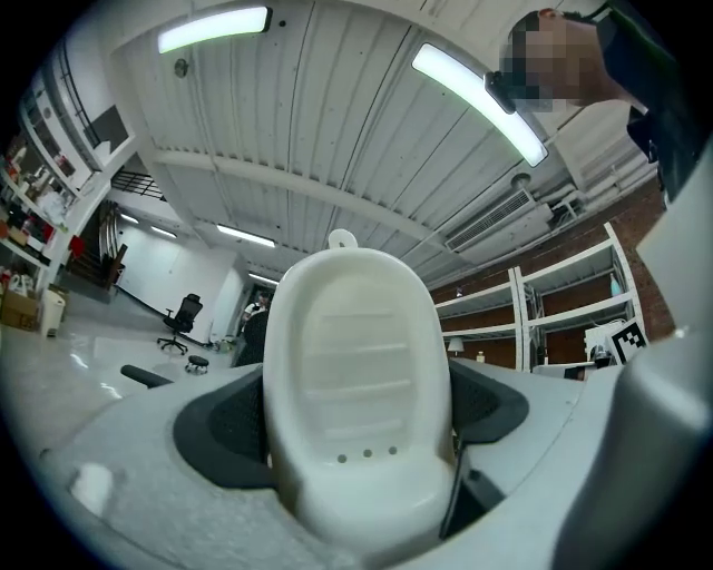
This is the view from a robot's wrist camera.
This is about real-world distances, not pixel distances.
Operator: Report the point-to-point distance between point column 220, row 333 and point column 447, row 139.
Robot: Around 5.91 metres.
Operator: Is point column 447, row 139 nearer the camera than point column 302, row 243, or is it the reverse?
Robot: Point column 447, row 139.
Operator: I need to know which is nearer the camera, point column 480, row 254 or point column 220, row 333.
Robot: Point column 480, row 254.
Operator: From the camera's point of view, how much farther is point column 467, row 292 than point column 505, row 192?
Robot: Around 1.12 metres.
